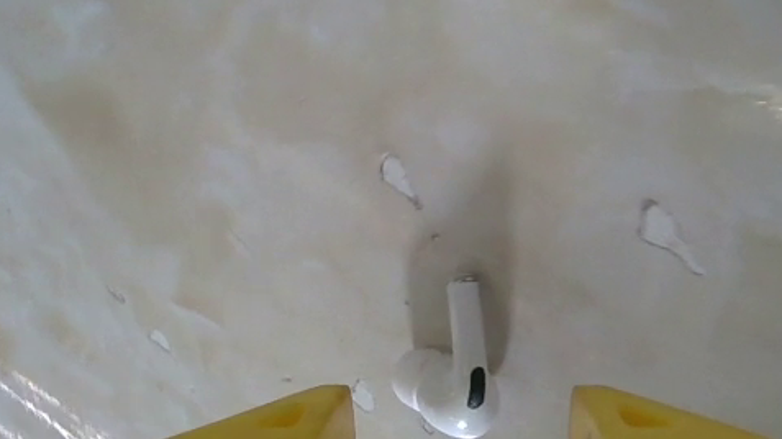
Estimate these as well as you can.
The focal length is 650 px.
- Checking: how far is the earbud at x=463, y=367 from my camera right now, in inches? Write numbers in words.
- five inches
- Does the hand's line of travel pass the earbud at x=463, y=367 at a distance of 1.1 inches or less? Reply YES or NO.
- YES
